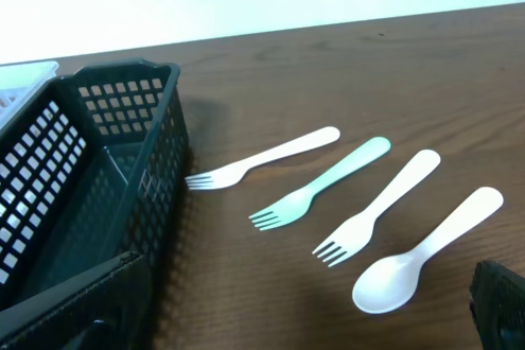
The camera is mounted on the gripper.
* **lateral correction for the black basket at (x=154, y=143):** left
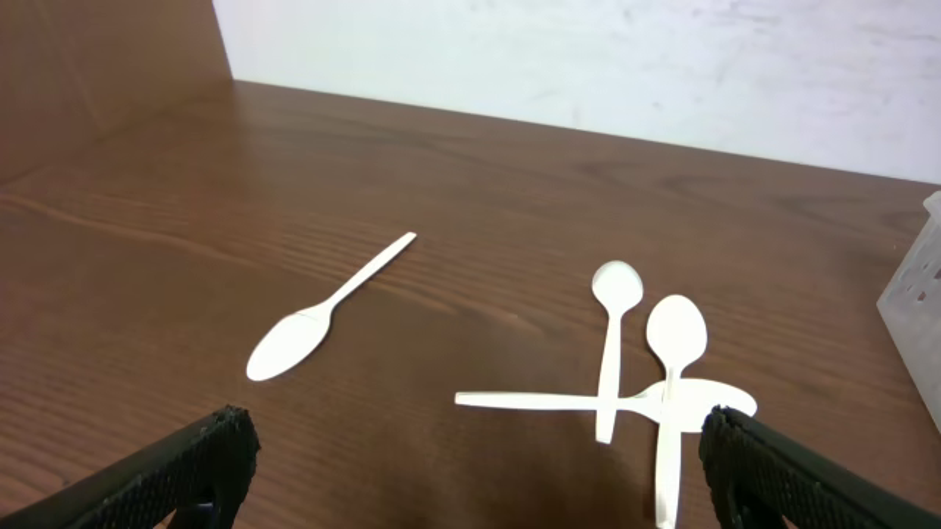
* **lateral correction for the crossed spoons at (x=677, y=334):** right
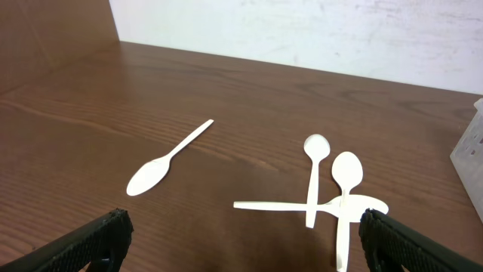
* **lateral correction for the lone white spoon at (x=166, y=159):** left
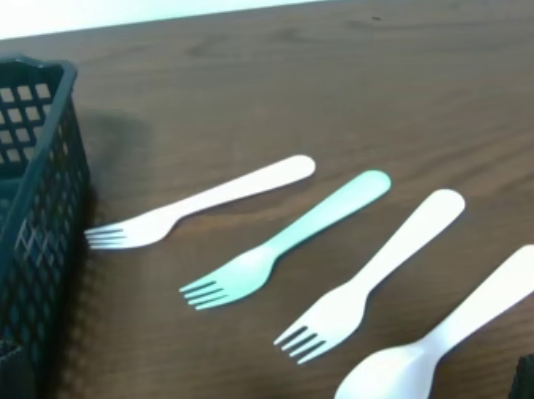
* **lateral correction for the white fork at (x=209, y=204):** left
